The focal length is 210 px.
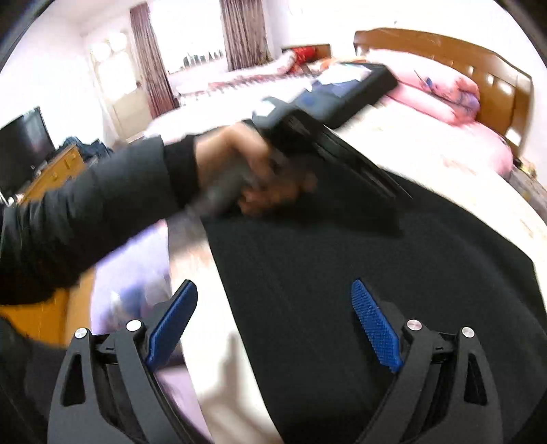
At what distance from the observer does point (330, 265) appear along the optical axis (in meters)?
0.156

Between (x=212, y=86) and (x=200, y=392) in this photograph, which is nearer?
(x=200, y=392)

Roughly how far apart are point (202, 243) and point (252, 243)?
0.060 meters

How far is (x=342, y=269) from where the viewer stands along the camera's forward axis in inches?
5.97

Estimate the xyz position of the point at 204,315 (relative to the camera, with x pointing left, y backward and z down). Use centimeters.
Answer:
(5.6, -15.3, 7.3)

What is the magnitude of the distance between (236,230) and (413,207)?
17.7 cm

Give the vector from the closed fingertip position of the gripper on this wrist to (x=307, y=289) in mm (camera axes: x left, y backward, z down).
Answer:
(-22, -17, 9)

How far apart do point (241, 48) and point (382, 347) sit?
4.386 m

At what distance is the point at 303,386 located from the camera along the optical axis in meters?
0.100

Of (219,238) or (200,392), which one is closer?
(200,392)

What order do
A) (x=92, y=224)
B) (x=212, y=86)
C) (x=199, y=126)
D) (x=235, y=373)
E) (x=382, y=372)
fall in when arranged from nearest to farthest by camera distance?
(x=382, y=372), (x=235, y=373), (x=92, y=224), (x=199, y=126), (x=212, y=86)

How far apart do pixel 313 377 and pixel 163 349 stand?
8.9 centimetres

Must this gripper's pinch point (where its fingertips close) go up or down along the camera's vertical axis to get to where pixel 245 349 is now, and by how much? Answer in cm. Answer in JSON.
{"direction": "down", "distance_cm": 4.8}

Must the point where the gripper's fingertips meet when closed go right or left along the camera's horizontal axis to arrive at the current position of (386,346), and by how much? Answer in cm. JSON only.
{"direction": "right", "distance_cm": 4.3}

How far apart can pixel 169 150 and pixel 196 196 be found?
50 mm

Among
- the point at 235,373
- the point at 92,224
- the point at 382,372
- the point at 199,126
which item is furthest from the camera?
the point at 199,126

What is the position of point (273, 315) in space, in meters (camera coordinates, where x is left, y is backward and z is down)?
(0.001, -0.137, 0.062)

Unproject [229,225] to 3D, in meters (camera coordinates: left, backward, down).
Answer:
(0.044, -0.201, 0.000)

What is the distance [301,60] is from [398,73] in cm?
209.5

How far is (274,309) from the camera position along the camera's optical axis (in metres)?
0.140

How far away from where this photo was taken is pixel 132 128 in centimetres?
309.2

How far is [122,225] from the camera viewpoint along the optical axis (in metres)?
0.170

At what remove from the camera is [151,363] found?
0.053 m

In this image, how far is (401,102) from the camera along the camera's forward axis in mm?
857

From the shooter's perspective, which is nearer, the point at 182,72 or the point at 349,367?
the point at 349,367

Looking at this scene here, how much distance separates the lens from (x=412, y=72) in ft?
2.297

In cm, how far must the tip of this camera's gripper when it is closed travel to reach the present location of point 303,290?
2.8
